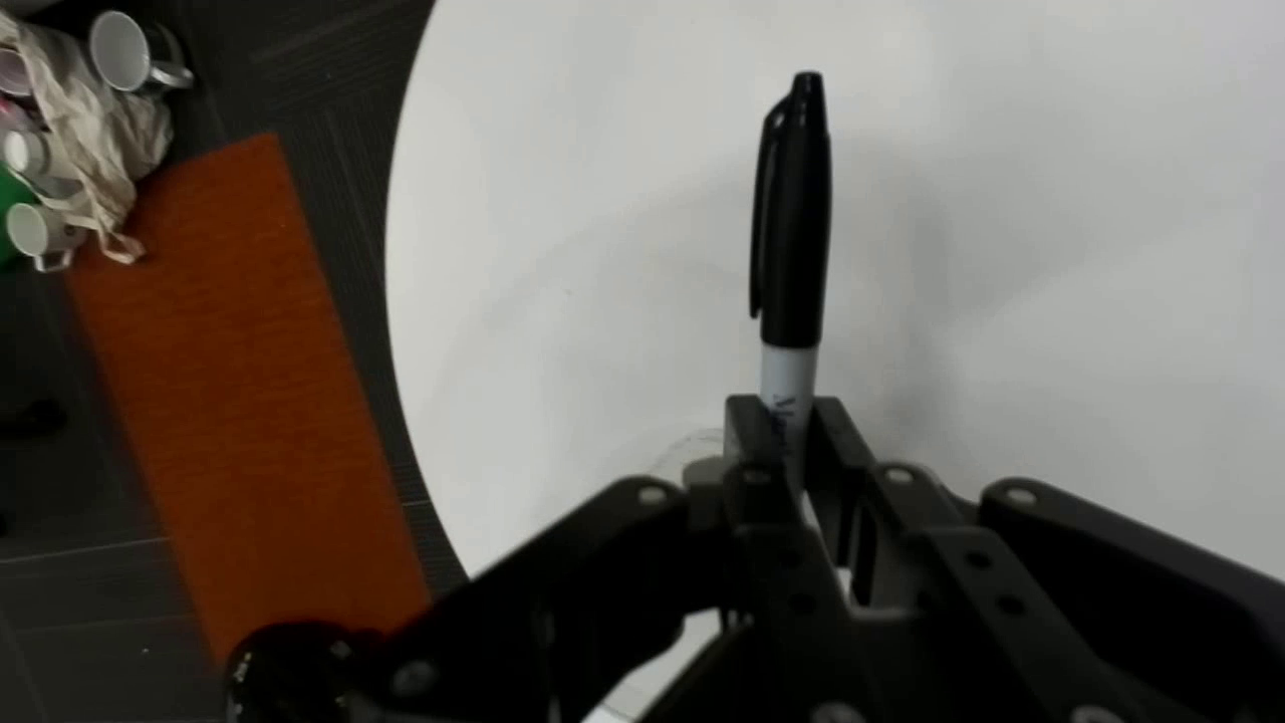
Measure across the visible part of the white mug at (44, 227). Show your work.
True size ≈ 9.1 cm
Endpoints: (29, 255), (54, 210)
Size in pixels = sqrt((54 - 29)^2 + (255 - 210)^2) = 51 px
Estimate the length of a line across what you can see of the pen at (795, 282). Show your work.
True size ≈ 1.7 cm
Endpoints: (750, 279), (824, 284)
Size in pixels = sqrt((824 - 750)^2 + (284 - 279)^2) = 74 px
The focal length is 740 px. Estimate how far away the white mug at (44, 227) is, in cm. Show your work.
Distance = focal length * true size / size in pixels = 740 * 9.1 / 51 = 132.0 cm
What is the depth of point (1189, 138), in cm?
27.5
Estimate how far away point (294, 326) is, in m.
1.281
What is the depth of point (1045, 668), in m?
0.076
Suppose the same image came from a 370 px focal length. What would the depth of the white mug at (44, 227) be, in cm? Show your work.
Distance = focal length * true size / size in pixels = 370 * 9.1 / 51 = 66.0 cm
